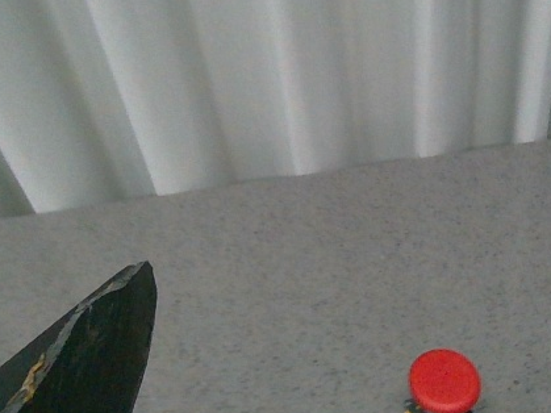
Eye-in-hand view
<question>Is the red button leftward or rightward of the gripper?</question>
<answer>My answer: right.</answer>
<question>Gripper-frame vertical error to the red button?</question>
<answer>Estimate: 176 millimetres down.</answer>
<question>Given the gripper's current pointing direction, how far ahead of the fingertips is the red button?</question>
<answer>Close to 110 millimetres.</answer>
